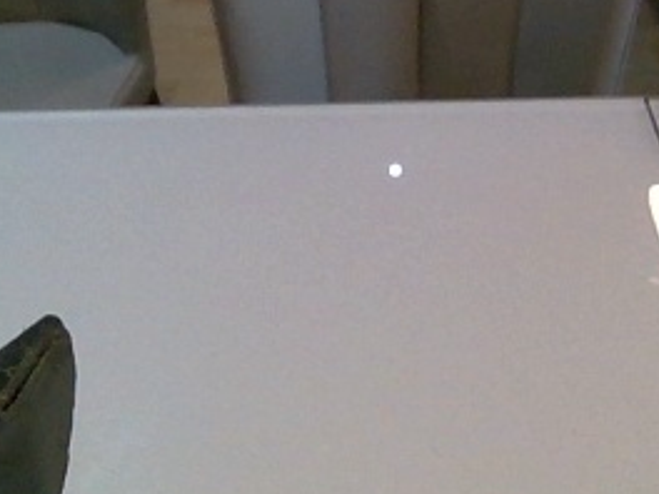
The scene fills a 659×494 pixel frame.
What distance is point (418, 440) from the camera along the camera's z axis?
1.759ft

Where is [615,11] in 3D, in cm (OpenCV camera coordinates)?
(28.9, -23.8, 96.9)

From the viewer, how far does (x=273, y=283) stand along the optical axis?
0.644 meters

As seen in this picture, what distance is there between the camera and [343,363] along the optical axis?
0.585m

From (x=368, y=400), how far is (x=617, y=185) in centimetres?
26.6

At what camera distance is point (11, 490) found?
9.0 cm

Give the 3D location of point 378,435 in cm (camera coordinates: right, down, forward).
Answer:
(2.7, 9.9, 54.1)

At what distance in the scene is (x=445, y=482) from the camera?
1.680ft

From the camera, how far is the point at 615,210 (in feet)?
2.232

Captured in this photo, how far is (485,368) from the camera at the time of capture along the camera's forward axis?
575 mm

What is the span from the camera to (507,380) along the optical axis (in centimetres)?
56.7

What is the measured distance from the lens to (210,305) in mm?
631

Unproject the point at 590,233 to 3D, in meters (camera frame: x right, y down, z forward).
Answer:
(0.176, -0.010, 0.663)
